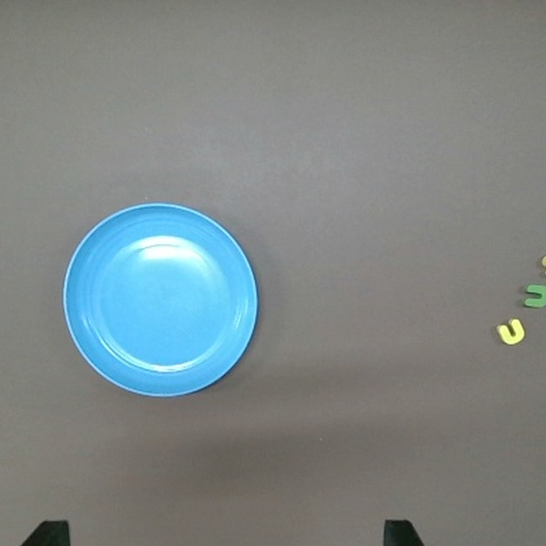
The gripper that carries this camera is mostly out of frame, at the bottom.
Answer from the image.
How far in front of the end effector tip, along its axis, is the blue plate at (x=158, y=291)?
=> For the fingertips to be even with the blue plate at (x=158, y=291), the arm must advance 0.403 m.
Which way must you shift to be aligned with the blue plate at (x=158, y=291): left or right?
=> Relative to my fingers, the blue plate at (x=158, y=291) is on my left.
